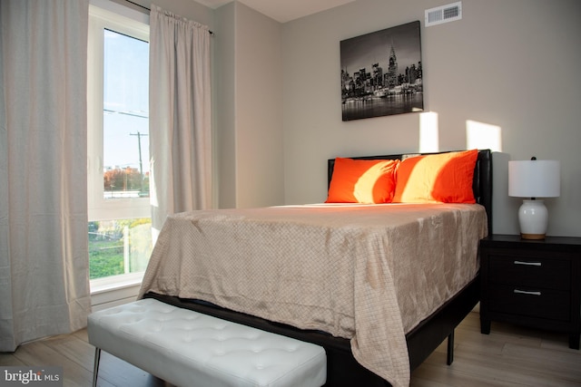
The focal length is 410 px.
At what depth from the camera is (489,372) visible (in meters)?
2.02

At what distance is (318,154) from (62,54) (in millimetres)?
2324

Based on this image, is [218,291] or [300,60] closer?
[218,291]

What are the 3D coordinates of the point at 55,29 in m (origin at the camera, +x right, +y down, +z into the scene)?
(-1.51, -1.06, 2.62)

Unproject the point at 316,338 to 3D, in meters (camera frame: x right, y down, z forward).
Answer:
(0.10, 0.54, 1.50)

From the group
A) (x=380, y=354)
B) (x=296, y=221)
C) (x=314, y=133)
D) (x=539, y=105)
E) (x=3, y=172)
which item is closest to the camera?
(x=380, y=354)

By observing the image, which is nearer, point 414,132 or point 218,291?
point 218,291

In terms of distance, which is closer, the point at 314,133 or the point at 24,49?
the point at 24,49

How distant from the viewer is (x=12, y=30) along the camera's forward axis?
242 cm

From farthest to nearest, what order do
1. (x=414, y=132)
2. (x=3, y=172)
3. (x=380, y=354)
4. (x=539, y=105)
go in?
(x=414, y=132)
(x=539, y=105)
(x=3, y=172)
(x=380, y=354)

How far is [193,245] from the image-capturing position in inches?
79.4

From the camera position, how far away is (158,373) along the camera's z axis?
1.48 m

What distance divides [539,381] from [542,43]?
2254 mm

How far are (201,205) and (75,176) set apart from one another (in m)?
1.09

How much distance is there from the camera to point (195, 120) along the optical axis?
357 cm

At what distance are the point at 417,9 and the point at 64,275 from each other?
337 cm

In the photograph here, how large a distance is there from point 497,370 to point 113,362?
198 cm

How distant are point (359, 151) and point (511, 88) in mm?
1315

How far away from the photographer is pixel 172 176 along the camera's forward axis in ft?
11.1

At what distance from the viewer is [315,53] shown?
4.07m

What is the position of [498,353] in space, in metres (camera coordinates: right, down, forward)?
(1.16, 0.89, 2.26)

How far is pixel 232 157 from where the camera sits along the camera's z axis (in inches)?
149

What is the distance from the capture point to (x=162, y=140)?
3.32 metres
